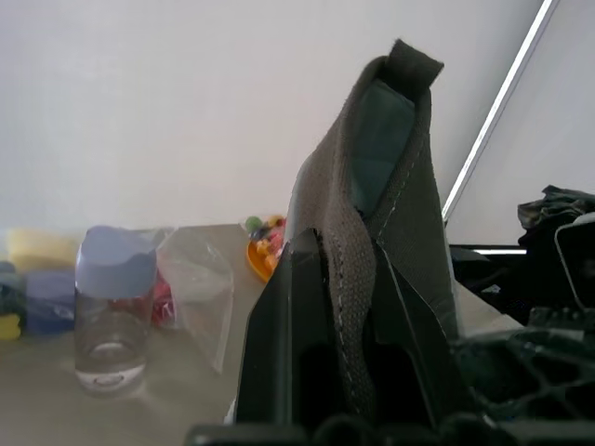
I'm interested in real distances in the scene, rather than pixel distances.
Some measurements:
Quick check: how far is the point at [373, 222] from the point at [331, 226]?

32 mm

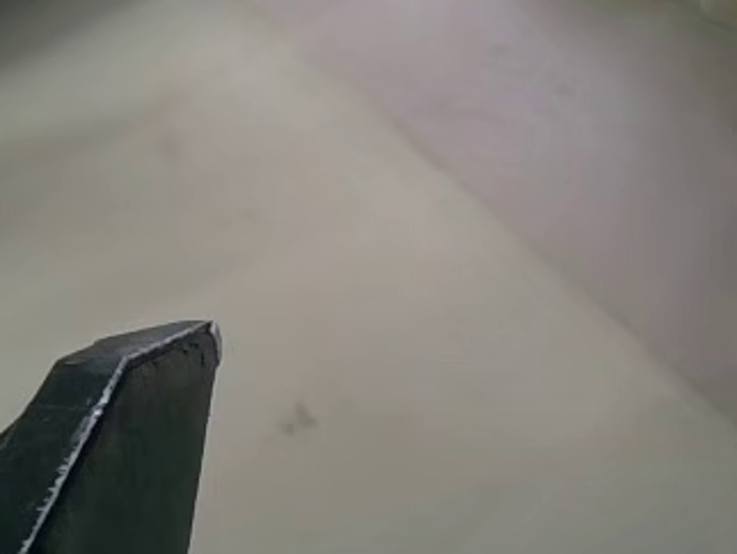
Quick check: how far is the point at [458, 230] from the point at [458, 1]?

155 mm

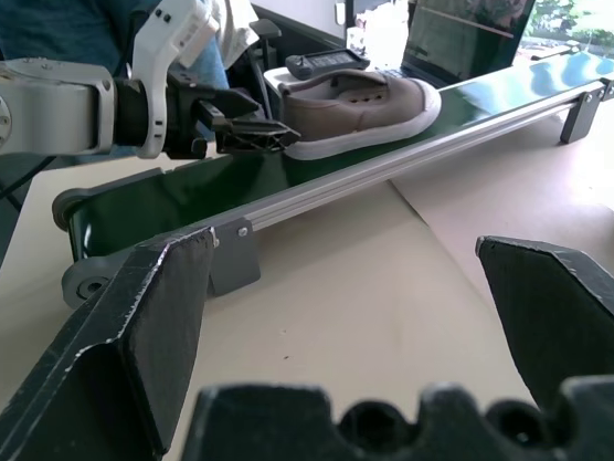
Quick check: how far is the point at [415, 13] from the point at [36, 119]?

940 mm

